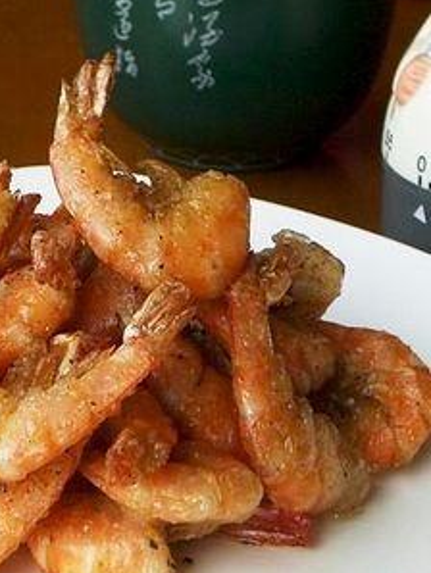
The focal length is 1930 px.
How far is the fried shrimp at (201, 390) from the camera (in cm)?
52.0
